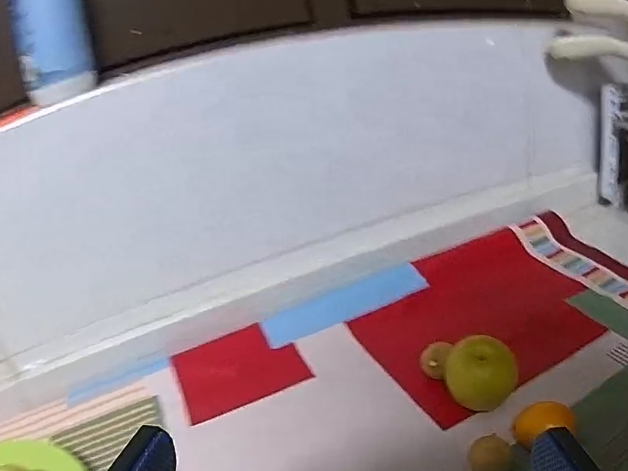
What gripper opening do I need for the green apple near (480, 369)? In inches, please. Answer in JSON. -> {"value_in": 1.9}
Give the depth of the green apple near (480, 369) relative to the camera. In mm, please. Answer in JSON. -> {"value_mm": 289}
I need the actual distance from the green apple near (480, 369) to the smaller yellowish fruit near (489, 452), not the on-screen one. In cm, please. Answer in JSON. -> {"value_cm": 5.6}
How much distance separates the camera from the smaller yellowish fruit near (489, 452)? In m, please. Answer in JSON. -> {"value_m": 0.254}
